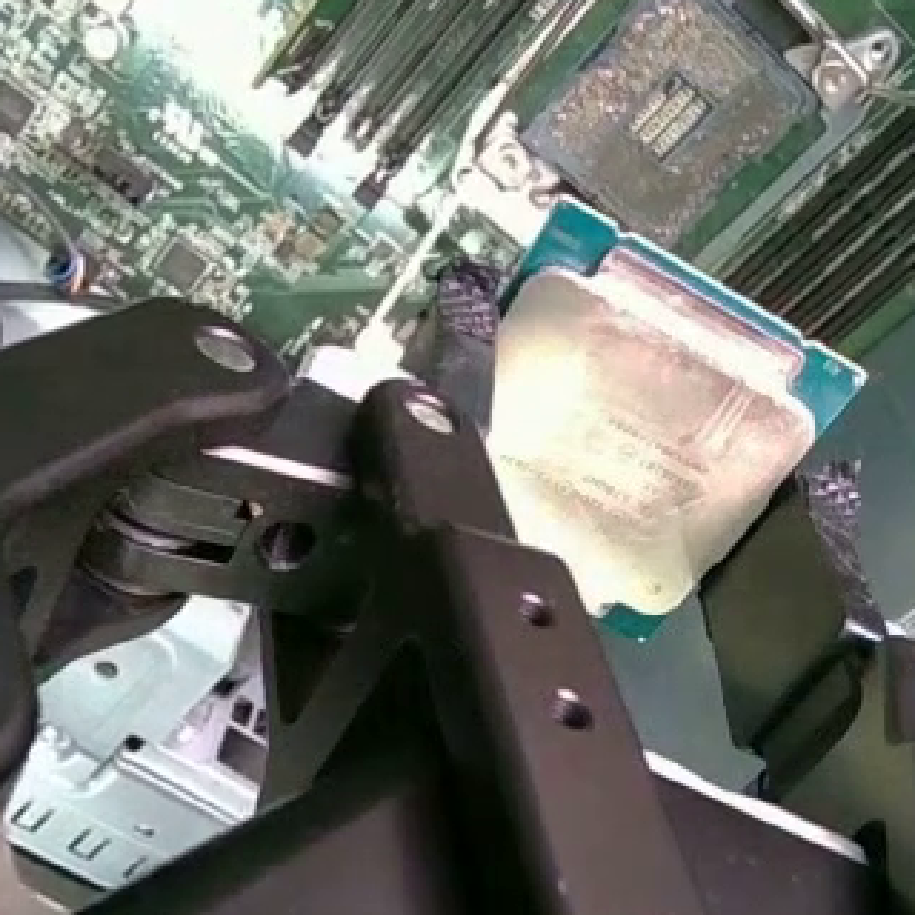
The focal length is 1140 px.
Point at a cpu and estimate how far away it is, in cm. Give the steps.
Pixel: (647, 427)
Endpoints: (495, 336), (762, 514)
Apparent span = √((762 − 495)² + (514 − 336)²) = 321 px
True span ≈ 4.1 cm
Distance = focal length × true span / apparent span = 1140 × 4.1 / 321 = 14.6 cm
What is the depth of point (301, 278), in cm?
32.2
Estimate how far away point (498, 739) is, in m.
0.075
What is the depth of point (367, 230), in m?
0.313
